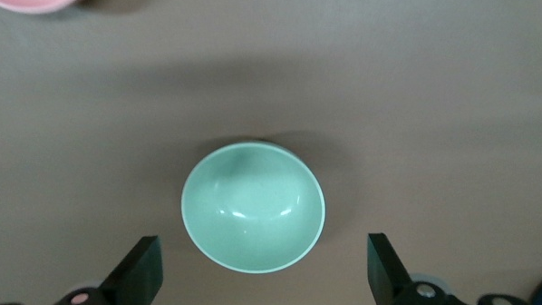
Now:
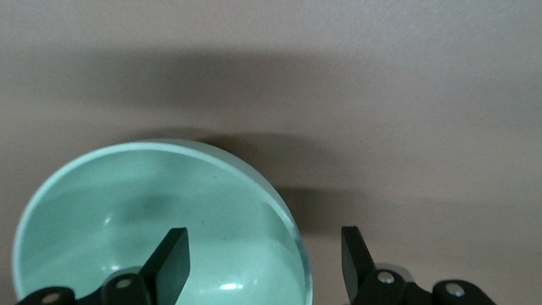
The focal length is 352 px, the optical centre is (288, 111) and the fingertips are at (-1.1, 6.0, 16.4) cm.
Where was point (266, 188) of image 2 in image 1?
[300, 158]
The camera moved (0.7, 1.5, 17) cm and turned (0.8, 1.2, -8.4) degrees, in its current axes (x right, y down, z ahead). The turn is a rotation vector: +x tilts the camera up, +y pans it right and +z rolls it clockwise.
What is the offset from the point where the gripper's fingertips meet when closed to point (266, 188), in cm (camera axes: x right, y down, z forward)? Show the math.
In image 1: (300, 158)
Lens distortion: small
With the camera's turn undone = (300, 158) rotated by (-0.8, -1.2, 8.4) degrees = (285, 164)
Shift in y = 164 - 188 = -24 px
Pixels from centre = 164 - 111 = 53 px
Depth = (focal length · move down - pixels from centre · move ahead) / shift = (352 · 1.5 - 53 · 17) / (-24) = (528 - 901) / (-24) = -373 / (-24) = 15.5 cm
Right of the camera = (x - centre x) · depth / focal length = (266 - 288) · 15.5 / 352 = -1.0 cm
Down from the camera = (y - centre y) · depth / focal length = (188 - 111) · 15.5 / 352 = 3.4 cm
Offset = (right, down, depth) - fingertips = (-1.0, 3.4, 15.5) - (-1.1, 6.0, 16.4) = (0.1, -2.6, -0.9) cm
Between the fingers? no
